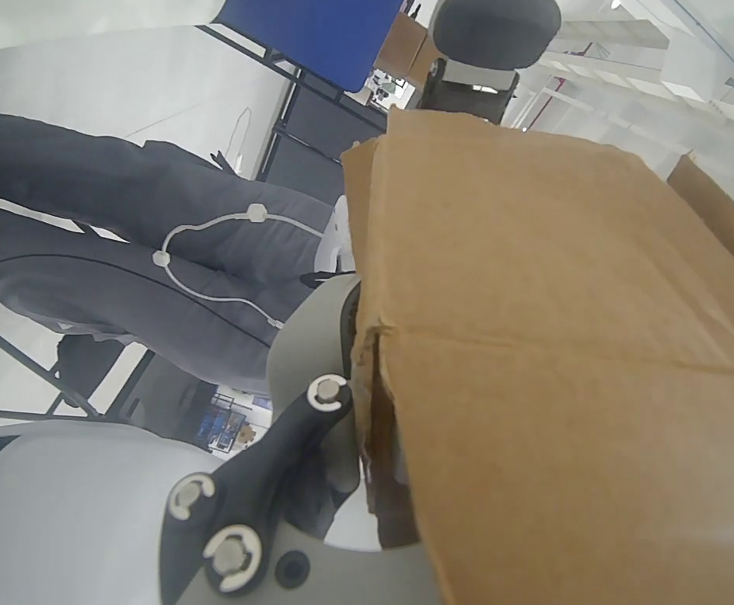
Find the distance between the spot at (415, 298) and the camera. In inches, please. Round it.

3 inches

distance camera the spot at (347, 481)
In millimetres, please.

86 millimetres

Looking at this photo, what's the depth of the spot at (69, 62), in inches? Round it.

43 inches

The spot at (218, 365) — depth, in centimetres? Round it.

71 centimetres

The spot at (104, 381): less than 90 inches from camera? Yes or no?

yes

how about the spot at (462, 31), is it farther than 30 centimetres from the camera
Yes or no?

no

